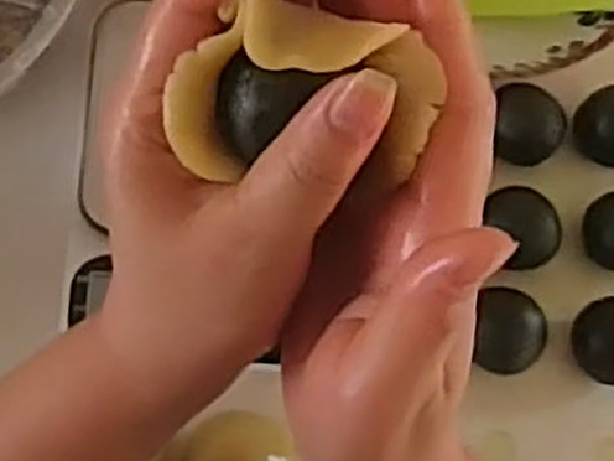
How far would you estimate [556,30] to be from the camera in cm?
51.2

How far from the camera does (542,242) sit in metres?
0.47

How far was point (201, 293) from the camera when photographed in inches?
10.37

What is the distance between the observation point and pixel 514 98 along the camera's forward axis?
492 mm

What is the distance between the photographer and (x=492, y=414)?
45.8cm

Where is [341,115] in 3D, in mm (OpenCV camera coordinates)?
(7, -26, 228)

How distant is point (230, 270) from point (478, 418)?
0.23m

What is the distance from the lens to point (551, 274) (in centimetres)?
48.3

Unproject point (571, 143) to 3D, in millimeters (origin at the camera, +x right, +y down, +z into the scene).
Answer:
(132, -44, 512)

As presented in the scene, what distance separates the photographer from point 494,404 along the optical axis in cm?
45.9

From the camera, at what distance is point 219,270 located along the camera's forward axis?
258 millimetres

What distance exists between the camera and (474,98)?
24.6 cm

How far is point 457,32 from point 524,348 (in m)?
0.24

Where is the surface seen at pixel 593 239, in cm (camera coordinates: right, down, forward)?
(13.3, 0.4, 47.6)
